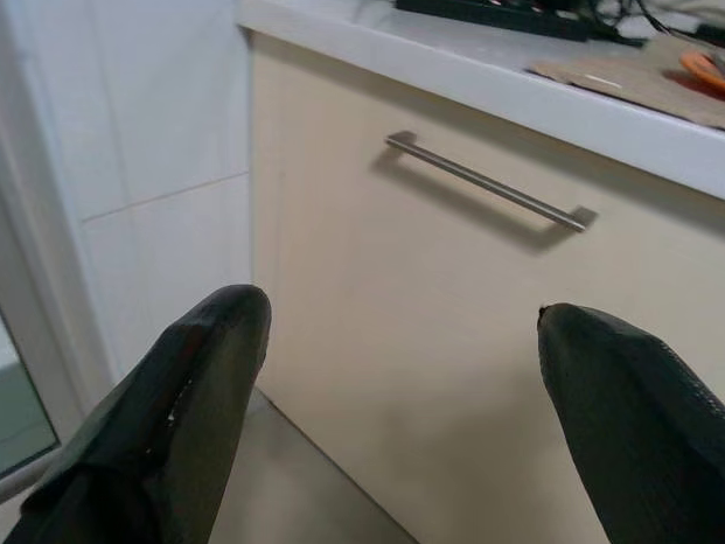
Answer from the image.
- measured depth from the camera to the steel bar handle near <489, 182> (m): 0.396
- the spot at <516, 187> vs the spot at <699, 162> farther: spot at <516, 187>
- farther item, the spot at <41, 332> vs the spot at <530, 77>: spot at <41, 332>
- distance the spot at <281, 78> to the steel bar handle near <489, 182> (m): 0.282
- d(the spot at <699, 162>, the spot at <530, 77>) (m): 0.130
